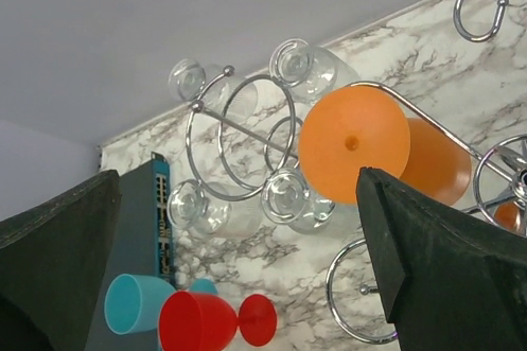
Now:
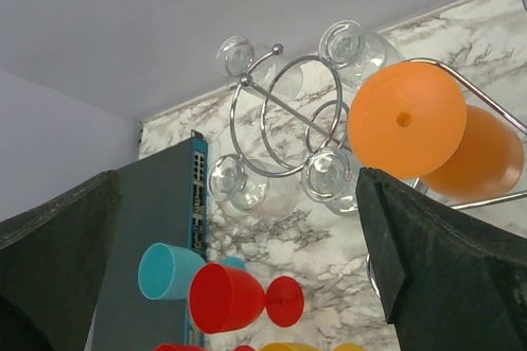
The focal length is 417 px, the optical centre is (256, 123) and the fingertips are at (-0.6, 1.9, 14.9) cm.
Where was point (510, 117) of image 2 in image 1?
[450, 134]
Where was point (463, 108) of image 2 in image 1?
[407, 130]
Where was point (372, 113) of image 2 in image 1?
[321, 139]
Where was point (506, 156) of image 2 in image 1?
[453, 167]
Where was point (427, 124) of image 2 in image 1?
[373, 147]
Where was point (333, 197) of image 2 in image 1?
[294, 218]
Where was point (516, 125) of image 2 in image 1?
[456, 142]
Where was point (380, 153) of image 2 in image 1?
[330, 177]
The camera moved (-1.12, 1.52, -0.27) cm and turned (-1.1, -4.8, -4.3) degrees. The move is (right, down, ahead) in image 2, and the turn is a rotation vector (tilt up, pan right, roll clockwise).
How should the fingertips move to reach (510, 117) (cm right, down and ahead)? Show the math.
Same point in image 1: (450, 134)
Lens distortion: small
Without the rotation = (450, 134) rotated by (1.1, 4.8, 4.3) degrees = (493, 143)
Shift in y = 143 - 117 = 26 px
Pixels from centre = 143 - 123 = 20 px
Depth = (focal length × move down - pixels from centre × move ahead) / shift = (417 × 1.52 - 20 × (-0.27)) / 26 = (633.84 - (-5.4)) / 26 = 639.24 / 26 = 24.6 cm
Right of the camera ≈ 15.2 cm
Down from the camera ≈ -0.4 cm
Offset = (right, down, depth) - fingertips = (15.2, -0.4, 24.6) - (-0.6, 1.9, 14.9) = (15.8, -2.3, 9.7) cm
Is that point where the fingertips would close? no
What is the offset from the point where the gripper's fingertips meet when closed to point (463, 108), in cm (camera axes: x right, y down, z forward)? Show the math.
Same point in image 1: (407, 130)
Lens distortion: small
Without the rotation = (407, 130) rotated by (1.1, 4.8, 4.3) degrees = (447, 135)
Shift in y = 135 - 108 = 27 px
Pixels from centre = 135 - 123 = 12 px
Depth = (focal length × move down - pixels from centre × move ahead) / shift = (417 × 1.52 - 12 × (-0.27)) / 27 = (633.84 - (-3.24)) / 27 = 637.08 / 27 = 23.6 cm
Right of the camera = (x - centre x) × depth / focal length = (463 - 256) × 23.6 / 417 = 11.7 cm
Down from the camera = (y - centre y) × depth / focal length = (108 - 123) × 23.6 / 417 = -0.8 cm
Offset = (right, down, depth) - fingertips = (11.7, -0.8, 23.6) - (-0.6, 1.9, 14.9) = (12.3, -2.7, 8.7) cm
Is that point where the fingertips would close? no
